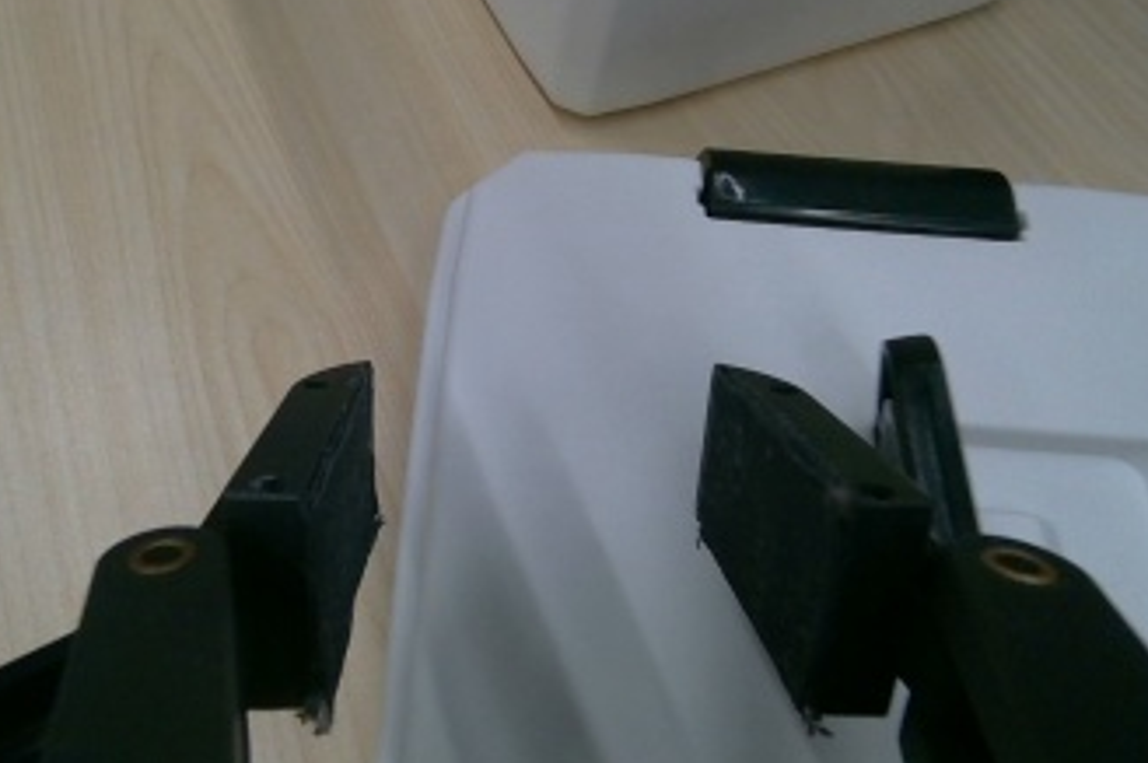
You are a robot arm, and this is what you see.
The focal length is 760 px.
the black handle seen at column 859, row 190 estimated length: 68 mm
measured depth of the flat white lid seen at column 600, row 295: 154 mm
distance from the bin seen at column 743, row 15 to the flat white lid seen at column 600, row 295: 91 mm
